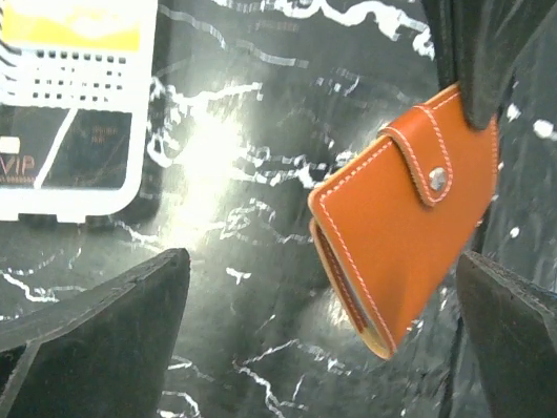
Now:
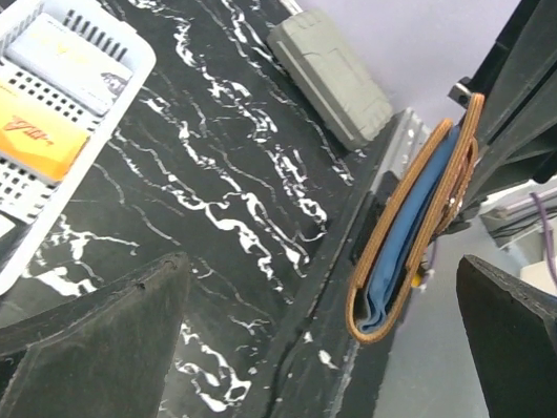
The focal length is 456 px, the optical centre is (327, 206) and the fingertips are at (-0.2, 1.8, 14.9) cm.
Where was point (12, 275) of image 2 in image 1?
[136, 172]
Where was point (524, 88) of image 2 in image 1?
out of view
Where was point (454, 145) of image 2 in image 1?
out of view
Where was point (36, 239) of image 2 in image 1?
[141, 127]
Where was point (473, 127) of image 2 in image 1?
out of view
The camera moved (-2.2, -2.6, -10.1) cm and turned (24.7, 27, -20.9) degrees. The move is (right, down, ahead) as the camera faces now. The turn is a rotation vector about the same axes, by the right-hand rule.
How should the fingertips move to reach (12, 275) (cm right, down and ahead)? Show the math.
In image 1: (136, 172)
Lens distortion: small
With the camera's turn undone = (136, 172) rotated by (-24.7, -27, 20.9) degrees = (-223, 251)
Shift in x = -223 - 12 = -235 px
Pixels from centre = -223 - 327 = -550 px
Depth = (focal length × move right - pixels from centre × move ahead) / shift = (456 × (-2.2) - (-550) × (-10.1)) / (-235) = (-1003.2 - 5555) / (-235) = -6558.2 / (-235) = 27.9 cm
Right of the camera ≈ -19.6 cm
Down from the camera ≈ 4.3 cm
From the fingertips = (right, down, depth) - fingertips = (-19.6, 4.3, 27.9) - (-0.2, 1.8, 14.9) = (-19.4, 2.5, 13.0) cm
Between the fingers? no
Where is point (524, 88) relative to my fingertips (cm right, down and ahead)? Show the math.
In image 1: out of view, so can't triangulate
Depth ≈ 21.2 cm
Right of the camera = (x - centre x) × depth / focal length = (524 - 327) × 21.2 / 456 = 9.2 cm
Down from the camera = (y - centre y) × depth / focal length = (88 - 206) × 21.2 / 456 = -5.5 cm
From the fingertips = (right, down, depth) - fingertips = (9.2, -5.5, 21.2) - (-0.2, 1.8, 14.9) = (9.4, -7.3, 6.3) cm
Between the fingers? no
